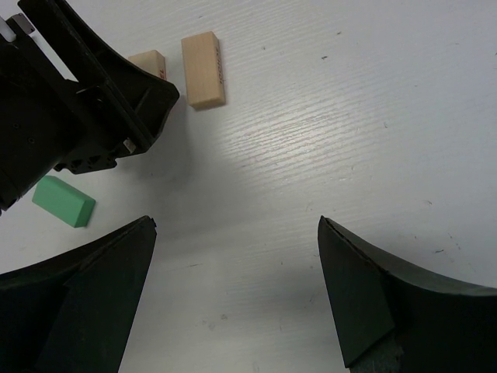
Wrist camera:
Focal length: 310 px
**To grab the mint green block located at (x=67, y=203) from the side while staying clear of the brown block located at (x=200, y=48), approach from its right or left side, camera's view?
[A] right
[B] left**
B

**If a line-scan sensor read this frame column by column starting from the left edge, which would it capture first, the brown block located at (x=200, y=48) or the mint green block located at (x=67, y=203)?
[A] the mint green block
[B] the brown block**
A

